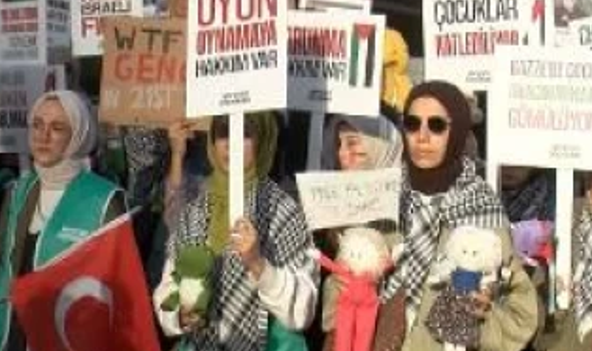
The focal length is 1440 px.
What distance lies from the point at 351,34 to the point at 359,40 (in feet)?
0.17

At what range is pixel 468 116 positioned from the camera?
4699 millimetres

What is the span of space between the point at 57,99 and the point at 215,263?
3.39 feet

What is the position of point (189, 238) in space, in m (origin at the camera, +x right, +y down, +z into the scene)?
(-0.39, 0.23, 5.24)

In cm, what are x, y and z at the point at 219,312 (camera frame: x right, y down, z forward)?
(-27, 48, 506)

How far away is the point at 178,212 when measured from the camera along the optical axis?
5.83m

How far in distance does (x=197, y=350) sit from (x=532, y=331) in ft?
4.11

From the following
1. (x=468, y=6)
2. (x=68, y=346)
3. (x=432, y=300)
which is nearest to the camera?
(x=432, y=300)

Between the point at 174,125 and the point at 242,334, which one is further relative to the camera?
the point at 174,125

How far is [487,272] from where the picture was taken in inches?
176

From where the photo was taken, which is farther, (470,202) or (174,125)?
(174,125)

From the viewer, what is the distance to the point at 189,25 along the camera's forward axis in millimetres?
5319

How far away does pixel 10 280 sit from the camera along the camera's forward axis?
5.69m

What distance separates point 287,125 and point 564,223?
82.7 inches

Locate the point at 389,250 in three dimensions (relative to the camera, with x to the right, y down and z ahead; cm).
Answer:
(31, 25, 478)

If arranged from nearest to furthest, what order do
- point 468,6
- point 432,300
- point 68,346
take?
point 432,300 → point 68,346 → point 468,6

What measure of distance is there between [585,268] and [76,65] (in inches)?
186

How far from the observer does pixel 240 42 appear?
5.15 meters

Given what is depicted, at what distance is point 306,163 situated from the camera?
6.79 meters

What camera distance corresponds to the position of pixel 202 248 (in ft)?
16.4

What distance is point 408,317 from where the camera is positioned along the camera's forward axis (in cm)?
465

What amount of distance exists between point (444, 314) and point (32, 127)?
6.49ft
